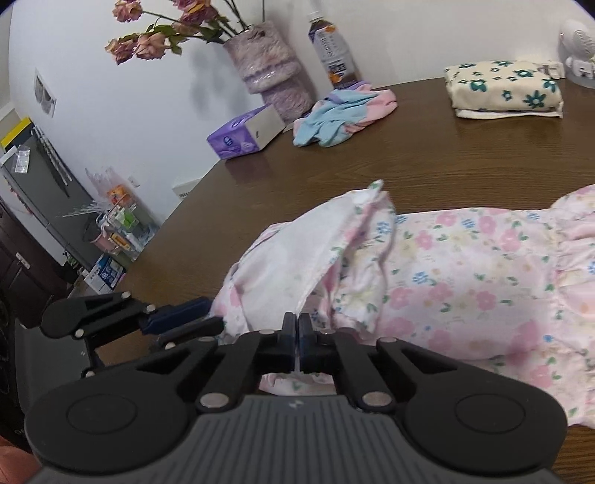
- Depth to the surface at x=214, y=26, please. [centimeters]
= 43.7
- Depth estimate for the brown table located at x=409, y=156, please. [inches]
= 11.4
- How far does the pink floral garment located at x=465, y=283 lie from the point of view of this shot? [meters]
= 0.154
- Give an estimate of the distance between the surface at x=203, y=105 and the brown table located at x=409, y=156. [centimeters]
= 77.1
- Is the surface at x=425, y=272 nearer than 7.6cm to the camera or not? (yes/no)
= No
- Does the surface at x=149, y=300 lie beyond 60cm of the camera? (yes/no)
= No
